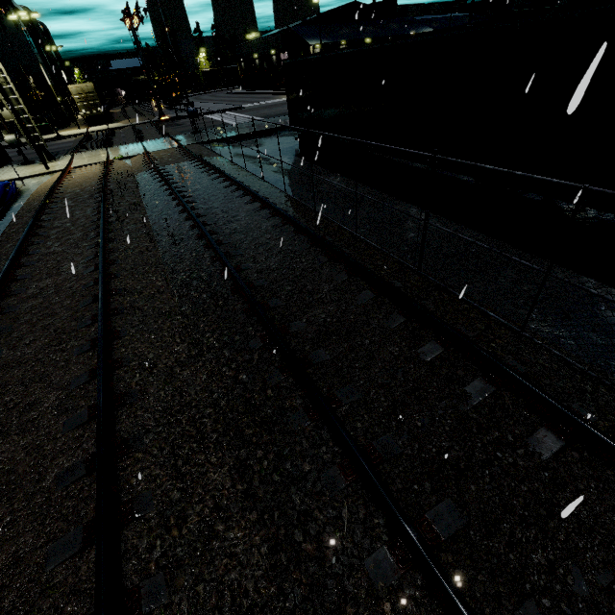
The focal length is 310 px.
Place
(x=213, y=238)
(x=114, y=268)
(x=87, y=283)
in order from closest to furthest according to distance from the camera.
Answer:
(x=87, y=283) < (x=114, y=268) < (x=213, y=238)

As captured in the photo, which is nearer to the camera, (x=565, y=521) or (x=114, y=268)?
(x=565, y=521)

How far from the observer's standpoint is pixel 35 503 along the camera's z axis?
3186 mm

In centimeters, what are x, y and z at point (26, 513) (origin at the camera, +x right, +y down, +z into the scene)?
(-285, 209, 311)

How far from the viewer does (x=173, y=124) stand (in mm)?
32312

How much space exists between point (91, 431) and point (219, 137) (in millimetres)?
21420

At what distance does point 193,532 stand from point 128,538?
0.59m

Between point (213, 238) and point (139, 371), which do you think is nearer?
point (139, 371)

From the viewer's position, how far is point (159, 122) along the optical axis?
113ft

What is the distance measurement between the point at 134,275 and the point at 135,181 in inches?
377

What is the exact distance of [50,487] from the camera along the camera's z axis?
10.8ft

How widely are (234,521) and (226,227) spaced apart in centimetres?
707

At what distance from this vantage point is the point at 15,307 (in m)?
6.20

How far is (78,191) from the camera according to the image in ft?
42.9

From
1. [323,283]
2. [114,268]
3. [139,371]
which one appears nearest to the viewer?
[139,371]

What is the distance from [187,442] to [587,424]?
4219mm

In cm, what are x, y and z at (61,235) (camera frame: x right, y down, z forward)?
(-735, -213, 916)

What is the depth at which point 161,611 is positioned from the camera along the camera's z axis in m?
2.37

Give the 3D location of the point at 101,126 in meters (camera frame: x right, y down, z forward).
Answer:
(-24.24, -21.30, 36.16)

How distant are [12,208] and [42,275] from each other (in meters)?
8.78

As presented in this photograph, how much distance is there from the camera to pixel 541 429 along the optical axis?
322cm

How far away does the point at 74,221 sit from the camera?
10070 millimetres

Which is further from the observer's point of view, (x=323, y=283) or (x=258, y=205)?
(x=258, y=205)
